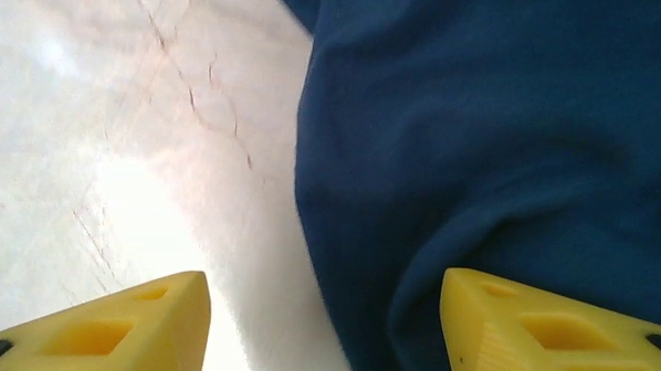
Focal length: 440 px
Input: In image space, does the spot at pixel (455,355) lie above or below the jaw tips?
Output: In the picture, the spot at pixel (455,355) is below the jaw tips.
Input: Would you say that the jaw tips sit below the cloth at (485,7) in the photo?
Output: Yes.
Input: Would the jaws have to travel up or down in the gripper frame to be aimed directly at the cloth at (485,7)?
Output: You'd move up.
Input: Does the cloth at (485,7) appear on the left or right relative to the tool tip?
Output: Right, as far as I can tell.
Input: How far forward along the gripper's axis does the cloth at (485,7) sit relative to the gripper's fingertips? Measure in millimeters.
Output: That'd be 30 millimeters.
